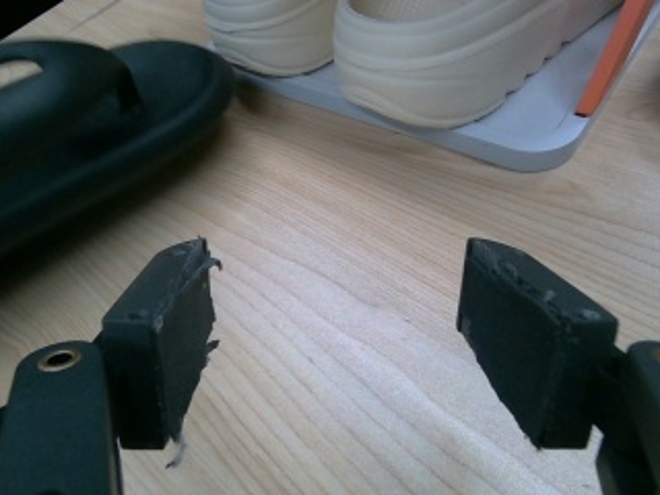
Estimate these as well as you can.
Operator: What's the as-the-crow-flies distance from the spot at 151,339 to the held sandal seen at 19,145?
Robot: I get 16.4 cm.
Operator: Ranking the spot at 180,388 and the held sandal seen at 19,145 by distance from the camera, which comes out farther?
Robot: Looks like the held sandal seen at 19,145.
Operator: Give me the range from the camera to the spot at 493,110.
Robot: The depth is 21.7 cm.
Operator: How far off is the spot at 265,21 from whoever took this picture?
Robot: That's 23.7 cm.
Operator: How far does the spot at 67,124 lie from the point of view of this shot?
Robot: Maybe 19.1 cm.
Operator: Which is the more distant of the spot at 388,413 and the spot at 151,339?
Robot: The spot at 388,413 is further.
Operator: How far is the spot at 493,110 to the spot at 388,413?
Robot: I get 14.7 cm.
